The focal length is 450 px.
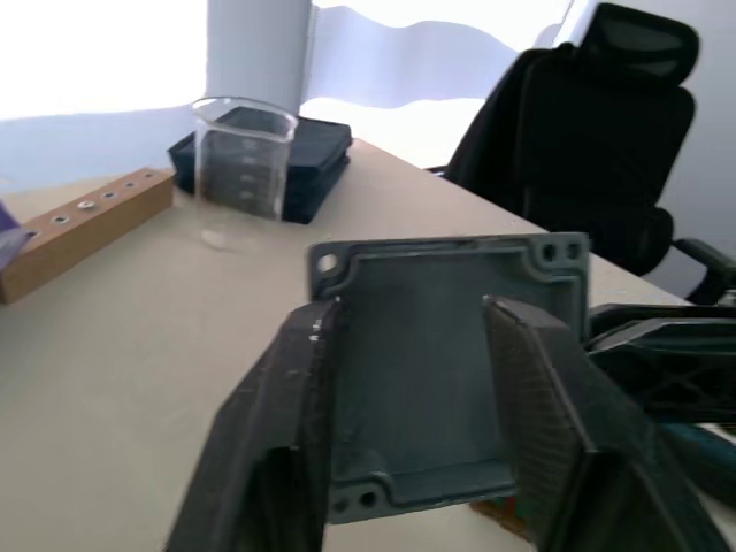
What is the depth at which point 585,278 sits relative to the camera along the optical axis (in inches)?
4.60

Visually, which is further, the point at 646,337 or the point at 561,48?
the point at 561,48

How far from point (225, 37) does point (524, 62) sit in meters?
0.648

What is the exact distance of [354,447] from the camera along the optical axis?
106 millimetres

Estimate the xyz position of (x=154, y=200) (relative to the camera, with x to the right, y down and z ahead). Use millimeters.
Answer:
(-215, -74, 452)

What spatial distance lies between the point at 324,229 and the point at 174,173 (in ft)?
0.549

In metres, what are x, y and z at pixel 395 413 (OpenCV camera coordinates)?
(0.006, 0.033, 0.109)

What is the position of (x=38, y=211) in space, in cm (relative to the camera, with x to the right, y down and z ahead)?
(-30.3, -5.8, 41.1)

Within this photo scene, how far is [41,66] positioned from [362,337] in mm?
680

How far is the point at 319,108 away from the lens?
100.4 cm

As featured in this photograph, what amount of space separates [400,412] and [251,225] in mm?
361

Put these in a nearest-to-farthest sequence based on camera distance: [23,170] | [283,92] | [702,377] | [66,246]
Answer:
[702,377] < [66,246] < [23,170] < [283,92]

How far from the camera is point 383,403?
0.109m

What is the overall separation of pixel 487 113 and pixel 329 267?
1.075 meters

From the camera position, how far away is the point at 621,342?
119 mm

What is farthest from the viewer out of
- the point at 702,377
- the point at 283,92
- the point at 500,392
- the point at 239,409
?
the point at 283,92

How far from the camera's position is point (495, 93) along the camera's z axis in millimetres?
1052

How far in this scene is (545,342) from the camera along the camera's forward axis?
71 mm

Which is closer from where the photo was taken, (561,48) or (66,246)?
(66,246)

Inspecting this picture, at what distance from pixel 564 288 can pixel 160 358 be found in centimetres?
28.0

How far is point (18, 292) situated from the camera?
33.0 centimetres

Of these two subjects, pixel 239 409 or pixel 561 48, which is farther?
pixel 561 48

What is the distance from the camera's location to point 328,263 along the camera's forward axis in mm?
108
